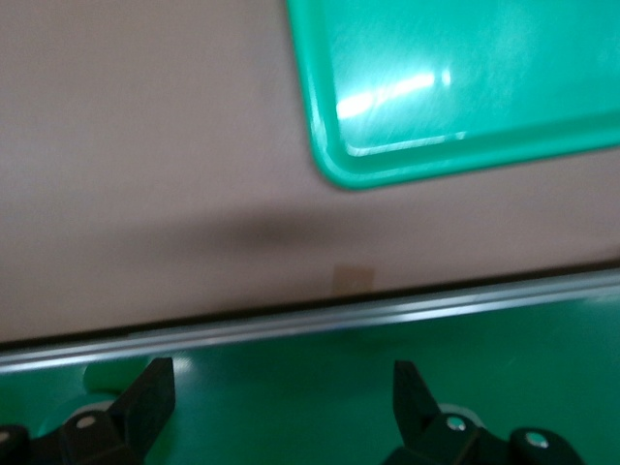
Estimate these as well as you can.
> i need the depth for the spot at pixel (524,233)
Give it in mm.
Roughly 260 millimeters.
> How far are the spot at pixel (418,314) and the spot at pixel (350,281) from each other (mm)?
approx 75 millimeters
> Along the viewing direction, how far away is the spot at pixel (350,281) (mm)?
It's roughly 271 millimeters from the lens.
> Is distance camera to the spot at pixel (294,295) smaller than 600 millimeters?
yes
